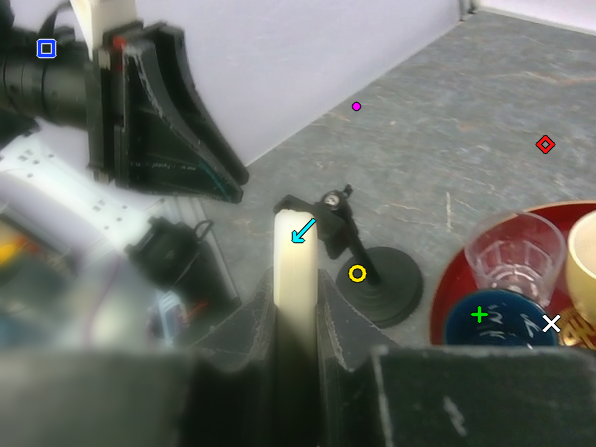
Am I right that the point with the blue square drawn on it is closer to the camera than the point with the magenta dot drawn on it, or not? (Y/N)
Y

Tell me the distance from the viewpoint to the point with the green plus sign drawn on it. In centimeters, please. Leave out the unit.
36.3

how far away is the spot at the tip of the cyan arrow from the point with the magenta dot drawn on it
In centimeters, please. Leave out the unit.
71.0

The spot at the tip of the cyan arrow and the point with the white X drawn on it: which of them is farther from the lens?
point with the white X drawn on it

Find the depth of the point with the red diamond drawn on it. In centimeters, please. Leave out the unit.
52.4

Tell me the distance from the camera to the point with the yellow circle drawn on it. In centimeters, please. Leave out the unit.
50.2

